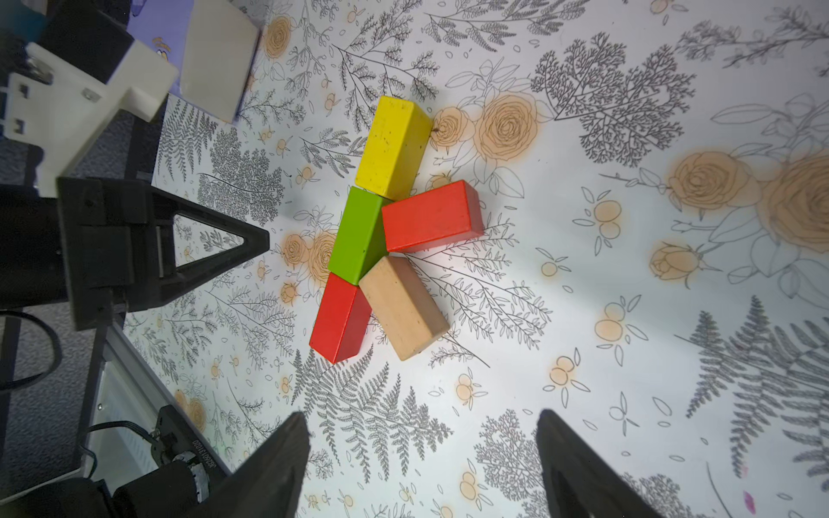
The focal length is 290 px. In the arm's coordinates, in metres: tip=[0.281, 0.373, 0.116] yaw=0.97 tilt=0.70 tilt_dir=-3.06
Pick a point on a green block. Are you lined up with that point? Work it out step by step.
Green block: pixel (358, 251)
Where the gripper would land if it went straight down: (495, 354)
Offset right in the image ≈ -0.088 m
Offset up in the image ≈ 0.063 m
Image right, in the arm's axes = (cos(yaw), sin(yaw)) = (cos(0.97), sin(0.97)) = (0.565, 0.825)
Image up, in the arm's axes = (-sin(yaw), cos(yaw)) = (-0.825, 0.565)
Move = offset right × image right + offset up × image up = -0.088 × (0.565, 0.825) + 0.063 × (-0.825, 0.565) = (-0.102, -0.037) m
Target = tip + move = (0.281, 0.373) + (-0.102, -0.037) = (0.179, 0.336) m
Distance to move = √((-0.102)² + (-0.037)²) = 0.109 m
Lined up (within 0.02 m)? 0.109 ≥ 0.02, so no
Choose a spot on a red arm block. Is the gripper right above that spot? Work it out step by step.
Red arm block: pixel (435, 218)
Where the gripper would land if it went straight down: (495, 354)
Offset right in the image ≈ -0.028 m
Offset up in the image ≈ 0.080 m
Image right, in the arm's axes = (cos(yaw), sin(yaw)) = (cos(0.97), sin(0.97)) = (0.565, 0.825)
Image up, in the arm's axes = (-sin(yaw), cos(yaw)) = (-0.825, 0.565)
Move = offset right × image right + offset up × image up = -0.028 × (0.565, 0.825) + 0.080 × (-0.825, 0.565) = (-0.082, 0.022) m
Target = tip + move = (0.281, 0.373) + (-0.082, 0.022) = (0.199, 0.395) m
Distance to move = √((-0.082)² + 0.022²) = 0.085 m
Lined up (within 0.02 m)? 0.085 ≥ 0.02, so no
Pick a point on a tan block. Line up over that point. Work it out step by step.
Tan block: pixel (410, 317)
Where the gripper would land if it went straight down: (495, 354)
Offset right in the image ≈ -0.046 m
Offset up in the image ≈ 0.023 m
Image right, in the arm's axes = (cos(yaw), sin(yaw)) = (cos(0.97), sin(0.97)) = (0.565, 0.825)
Image up, in the arm's axes = (-sin(yaw), cos(yaw)) = (-0.825, 0.565)
Move = offset right × image right + offset up × image up = -0.046 × (0.565, 0.825) + 0.023 × (-0.825, 0.565) = (-0.045, -0.025) m
Target = tip + move = (0.281, 0.373) + (-0.045, -0.025) = (0.236, 0.348) m
Distance to move = √((-0.045)² + (-0.025)²) = 0.051 m
Lined up before moving (within 0.02 m)? 0.051 ≥ 0.02, so no
